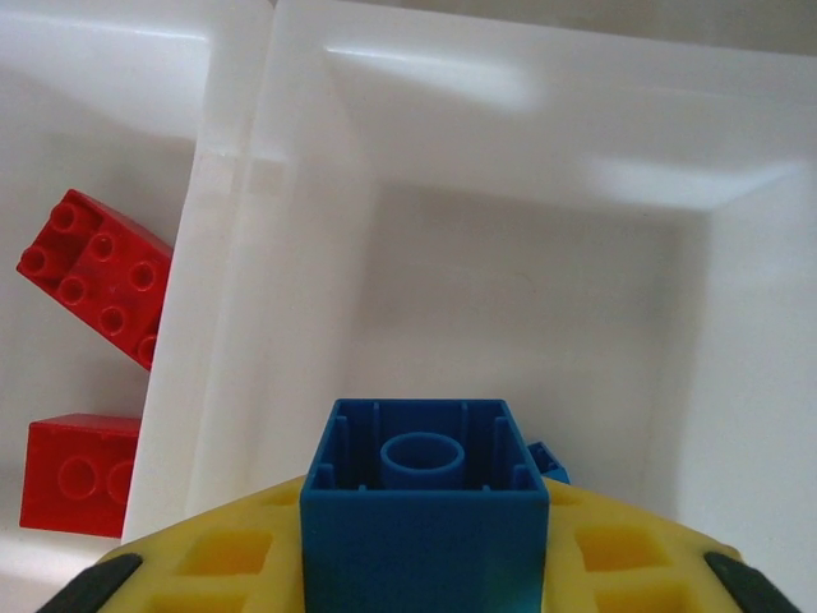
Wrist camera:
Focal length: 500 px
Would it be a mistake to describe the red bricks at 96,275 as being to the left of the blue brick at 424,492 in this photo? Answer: no
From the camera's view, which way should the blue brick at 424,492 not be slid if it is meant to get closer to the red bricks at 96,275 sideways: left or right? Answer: right
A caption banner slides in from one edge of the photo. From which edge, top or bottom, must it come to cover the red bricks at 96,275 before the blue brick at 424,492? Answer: top
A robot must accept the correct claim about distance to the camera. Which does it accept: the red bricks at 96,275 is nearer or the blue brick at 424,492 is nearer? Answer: the blue brick is nearer
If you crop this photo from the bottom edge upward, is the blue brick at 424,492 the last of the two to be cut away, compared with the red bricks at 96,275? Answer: no
